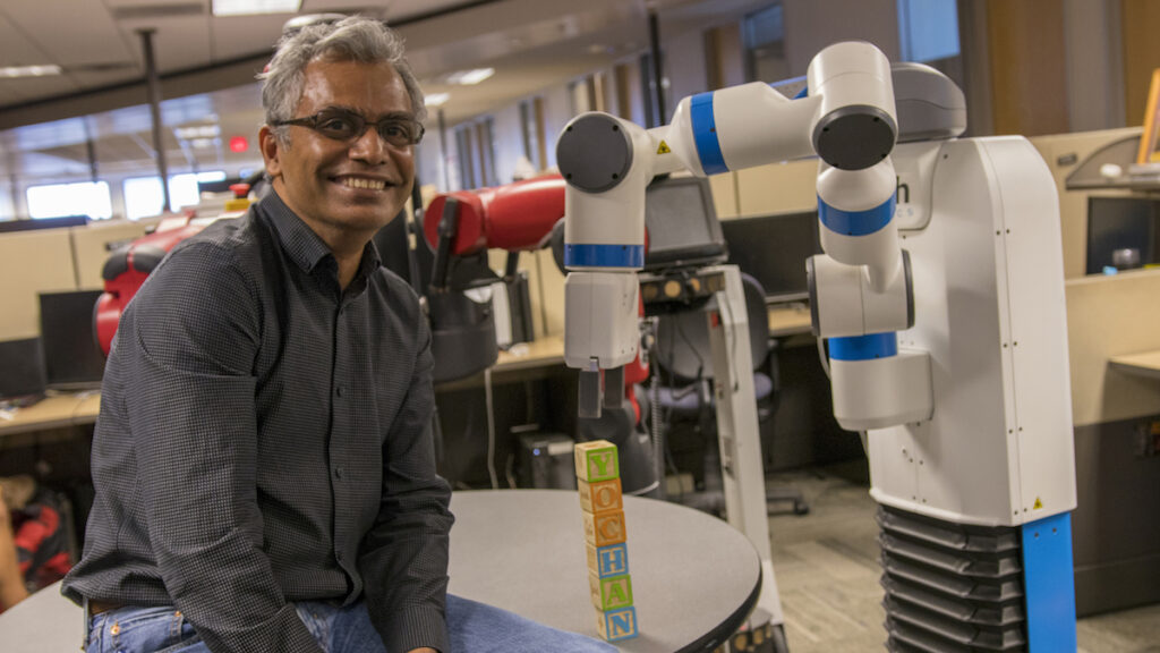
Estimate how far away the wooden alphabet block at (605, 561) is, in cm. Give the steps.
Endpoints: (587, 560), (628, 561)
Real size: about 5.0 cm
Size in the image = sqrt((628 - 587)^2 + (561 - 560)^2) = 41 px
Focal length: about 970 px
Depth = focal length * real size / size in the image = 970 * 5.0 / 41 = 118.3 cm
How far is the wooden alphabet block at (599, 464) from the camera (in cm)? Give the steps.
Endpoints: (574, 461), (618, 461)
Real size: about 5.3 cm
Size in the image = 618 - 574 = 44 px
Depth = focal length * real size / size in the image = 970 * 5.3 / 44 = 116.8 cm
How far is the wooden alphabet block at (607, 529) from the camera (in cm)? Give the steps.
Endpoints: (583, 529), (626, 529)
Real size: about 5.2 cm
Size in the image = 626 - 583 = 43 px
Depth = focal length * real size / size in the image = 970 * 5.2 / 43 = 117.3 cm
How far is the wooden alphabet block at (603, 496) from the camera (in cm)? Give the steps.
Endpoints: (579, 496), (622, 496)
Real size: about 5.2 cm
Size in the image = 622 - 579 = 43 px
Depth = focal length * real size / size in the image = 970 * 5.2 / 43 = 117.3 cm
